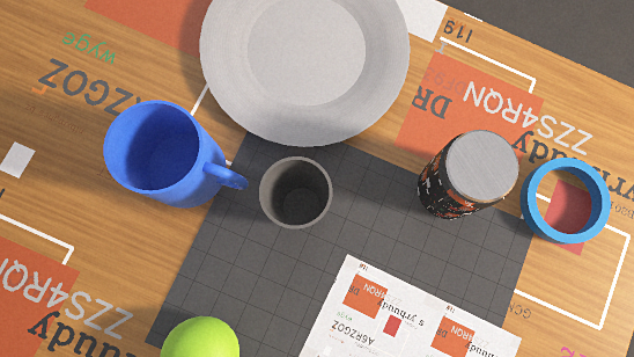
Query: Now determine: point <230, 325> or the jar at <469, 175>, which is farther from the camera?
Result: point <230, 325>
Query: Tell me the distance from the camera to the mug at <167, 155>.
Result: 0.599 meters
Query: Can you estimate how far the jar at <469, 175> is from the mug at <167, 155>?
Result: 0.329 meters
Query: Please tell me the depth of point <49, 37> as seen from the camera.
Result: 0.629 meters
